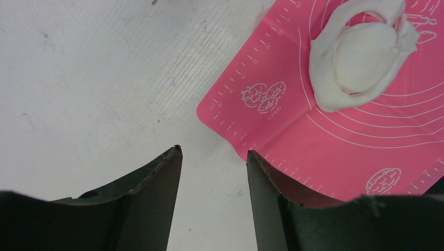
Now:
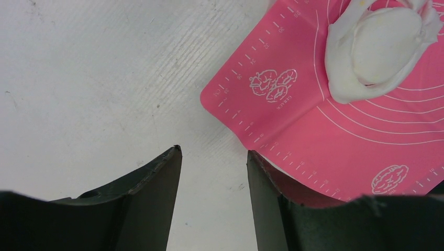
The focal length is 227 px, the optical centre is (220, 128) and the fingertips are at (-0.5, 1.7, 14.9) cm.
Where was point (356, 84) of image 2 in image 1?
[340, 93]
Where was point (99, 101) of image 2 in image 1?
[105, 118]
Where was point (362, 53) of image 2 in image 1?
[343, 65]
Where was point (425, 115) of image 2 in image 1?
[412, 119]
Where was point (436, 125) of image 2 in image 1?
[424, 128]
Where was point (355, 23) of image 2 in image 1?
[334, 38]
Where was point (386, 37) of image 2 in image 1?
[364, 50]
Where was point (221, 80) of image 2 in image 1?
[215, 94]
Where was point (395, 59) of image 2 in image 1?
[376, 69]
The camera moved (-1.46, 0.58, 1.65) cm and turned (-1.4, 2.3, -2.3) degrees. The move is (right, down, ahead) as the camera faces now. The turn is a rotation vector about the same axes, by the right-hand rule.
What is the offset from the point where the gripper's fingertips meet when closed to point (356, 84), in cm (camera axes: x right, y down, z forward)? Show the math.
Match in image 1: (340, 93)
Lens distortion: small
Without the rotation = (340, 93) rotated by (1.4, -2.3, 2.3) degrees = (330, 93)
Parallax in x = 330 - 356 = -26 px
Pixels from centre = 330 - 220 = 110 px
Depth = (focal length * move right - pixels from centre * move ahead) / parallax = (227 * (-1.46) - 110 * 1.65) / (-26) = (-331.42 - 181.5) / (-26) = -512.92 / (-26) = 19.7 cm
Right of the camera = (x - centre x) * depth / focal length = (356 - 220) * 19.7 / 227 = 11.8 cm
Down from the camera = (y - centre y) * depth / focal length = (84 - 128) * 19.7 / 227 = -3.8 cm
Offset = (right, down, depth) - fingertips = (11.8, -3.8, 19.7) - (-0.5, 1.7, 14.9) = (12.3, -5.5, 4.8) cm
Between the fingers? no
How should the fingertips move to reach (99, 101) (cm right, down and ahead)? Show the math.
Match in image 1: (105, 118)
Lens distortion: small
Without the rotation = (105, 118) rotated by (1.4, -2.3, 2.3) degrees = (94, 107)
Parallax in y = 107 - 101 = 6 px, too small to triangulate
Estimated depth ~ 23.2 cm
Right of the camera = (x - centre x) * depth / focal length = (99 - 220) * 23.2 / 227 = -12.4 cm
Down from the camera = (y - centre y) * depth / focal length = (101 - 128) * 23.2 / 227 = -2.8 cm
Offset = (right, down, depth) - fingertips = (-12.4, -2.8, 23.2) - (-0.5, 1.7, 14.9) = (-11.9, -4.5, 8.3) cm
Between the fingers? no
